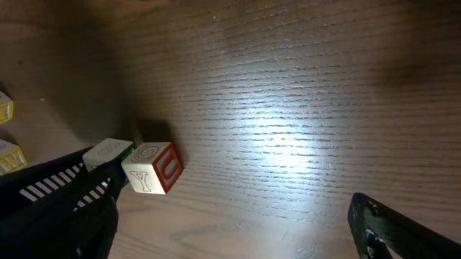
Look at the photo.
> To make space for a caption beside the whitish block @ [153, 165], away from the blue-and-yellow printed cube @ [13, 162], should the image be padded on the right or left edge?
right
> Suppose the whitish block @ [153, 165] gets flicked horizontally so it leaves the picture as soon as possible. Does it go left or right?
left
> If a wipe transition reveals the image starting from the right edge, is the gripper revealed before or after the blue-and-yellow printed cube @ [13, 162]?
before
